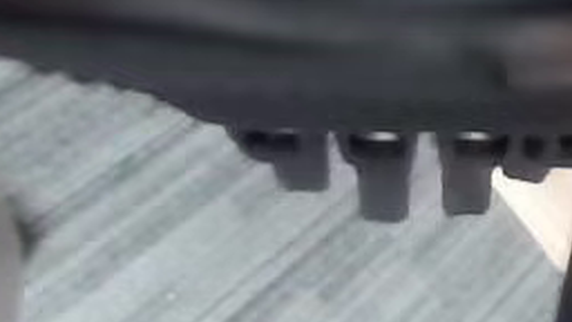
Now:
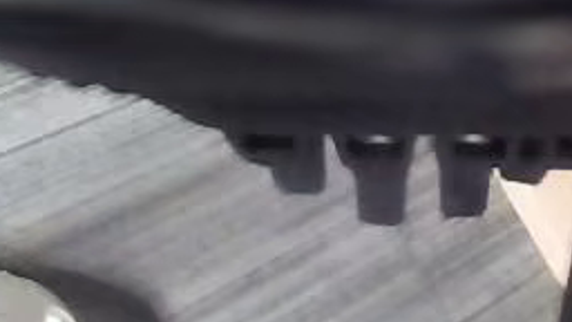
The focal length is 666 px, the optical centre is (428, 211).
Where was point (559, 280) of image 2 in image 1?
hidden
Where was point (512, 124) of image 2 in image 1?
on the gripper
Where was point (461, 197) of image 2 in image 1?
on the gripper
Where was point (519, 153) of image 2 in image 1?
on the gripper
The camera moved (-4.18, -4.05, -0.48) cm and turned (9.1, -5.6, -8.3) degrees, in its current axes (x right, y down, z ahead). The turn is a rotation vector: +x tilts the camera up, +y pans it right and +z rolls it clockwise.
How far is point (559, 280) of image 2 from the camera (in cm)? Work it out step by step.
In image 1: hidden, so can't triangulate
Depth ≈ 69.1 cm
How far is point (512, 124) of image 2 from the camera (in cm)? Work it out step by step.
In image 1: it moves with the camera, so can't triangulate
Depth ≈ 6.9 cm
